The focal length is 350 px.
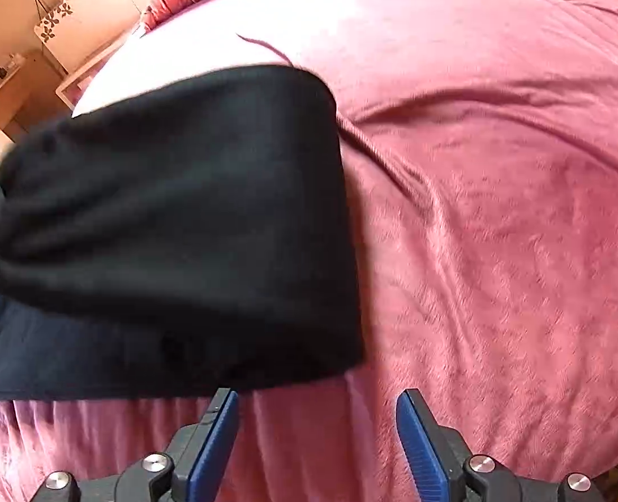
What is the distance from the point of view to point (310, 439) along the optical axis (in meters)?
0.14

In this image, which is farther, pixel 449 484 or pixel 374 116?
pixel 374 116

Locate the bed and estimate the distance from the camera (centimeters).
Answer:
(544, 191), 17.0 centimeters

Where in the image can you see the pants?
(182, 223)

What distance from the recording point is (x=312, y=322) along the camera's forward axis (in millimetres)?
140

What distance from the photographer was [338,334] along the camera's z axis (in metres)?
0.14

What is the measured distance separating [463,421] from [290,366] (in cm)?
8.3

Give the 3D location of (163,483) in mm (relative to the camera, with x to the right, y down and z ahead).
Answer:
(-34, 52, 61)

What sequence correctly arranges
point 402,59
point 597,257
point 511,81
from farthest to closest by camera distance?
1. point 402,59
2. point 511,81
3. point 597,257

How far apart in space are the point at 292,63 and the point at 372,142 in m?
0.17

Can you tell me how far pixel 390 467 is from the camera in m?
0.13

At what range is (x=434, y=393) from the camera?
136mm

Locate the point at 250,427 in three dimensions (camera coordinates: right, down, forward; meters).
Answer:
(-0.029, 0.085, 0.153)

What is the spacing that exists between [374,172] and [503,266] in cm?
9.4

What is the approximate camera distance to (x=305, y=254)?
151mm

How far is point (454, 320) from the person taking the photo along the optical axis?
149 millimetres

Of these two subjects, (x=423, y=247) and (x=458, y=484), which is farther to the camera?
(x=423, y=247)

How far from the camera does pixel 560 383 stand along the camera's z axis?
0.12 metres

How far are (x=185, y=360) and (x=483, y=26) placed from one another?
1.331ft
